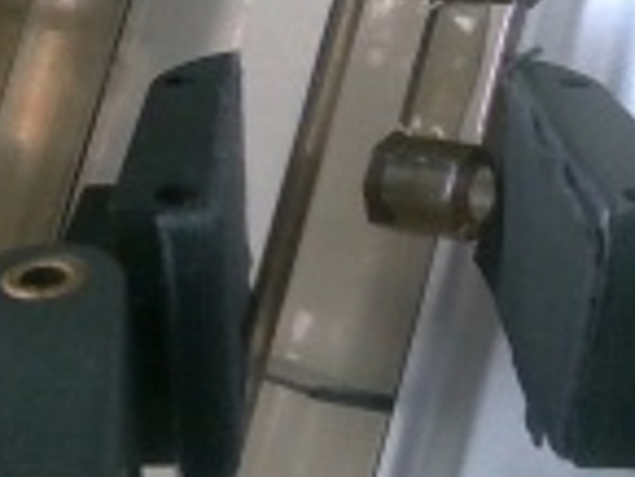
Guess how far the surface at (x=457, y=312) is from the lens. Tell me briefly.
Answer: From the viewpoint of this photo, the surface at (x=457, y=312) is 10.2cm away.
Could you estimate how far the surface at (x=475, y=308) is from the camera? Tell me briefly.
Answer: The range from the camera to the surface at (x=475, y=308) is 10.2cm.
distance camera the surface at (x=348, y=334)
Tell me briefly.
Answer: The surface at (x=348, y=334) appears at a camera distance of 10.8cm.
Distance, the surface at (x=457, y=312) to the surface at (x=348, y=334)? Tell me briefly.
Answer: Straight-line distance, the surface at (x=457, y=312) to the surface at (x=348, y=334): 1.3cm.
